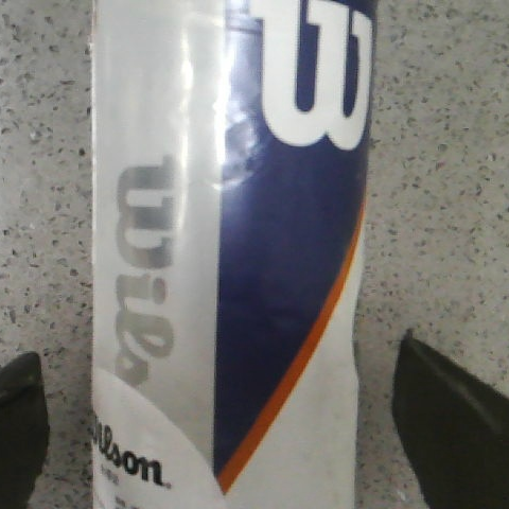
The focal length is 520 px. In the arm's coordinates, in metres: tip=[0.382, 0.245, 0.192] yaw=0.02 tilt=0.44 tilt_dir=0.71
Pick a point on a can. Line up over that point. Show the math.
Can: pixel (225, 265)
Where the gripper would land: (224, 385)
Gap right in the picture ≈ -0.001 m
Gap up in the picture ≈ 0.028 m
Picture right, in the arm's axes = (cos(yaw), sin(yaw)) = (cos(0.02), sin(0.02)) = (1.000, 0.020)
Picture up, in the arm's axes = (-sin(yaw), cos(yaw)) = (-0.020, 1.000)
Move = gap right × picture right + gap up × picture up = -0.001 × (1.000, 0.020) + 0.028 × (-0.020, 1.000) = (-0.002, 0.028) m
New position = tip + move = (0.382, 0.245) + (-0.002, 0.028) = (0.380, 0.273) m
Distance to move = √((-0.002)² + 0.028²) = 0.028 m
Already lined up (within 0.02 m)? 0.028 ≥ 0.02, so no
